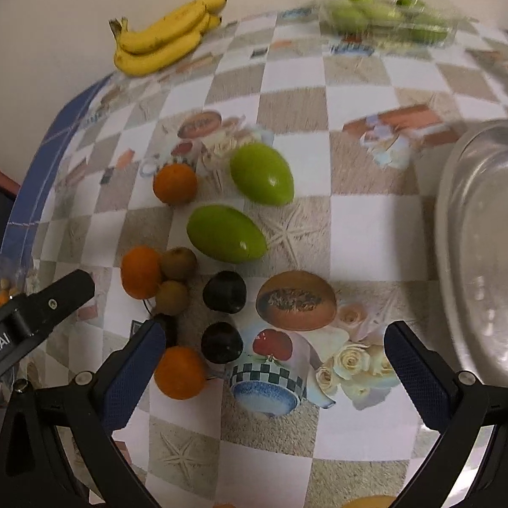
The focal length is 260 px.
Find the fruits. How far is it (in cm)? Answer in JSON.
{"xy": [227, 239], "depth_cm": 16.2}
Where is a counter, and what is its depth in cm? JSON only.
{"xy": [376, 219], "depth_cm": 16.9}
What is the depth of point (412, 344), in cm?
8.1
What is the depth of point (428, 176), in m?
0.166
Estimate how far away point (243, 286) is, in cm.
16.8
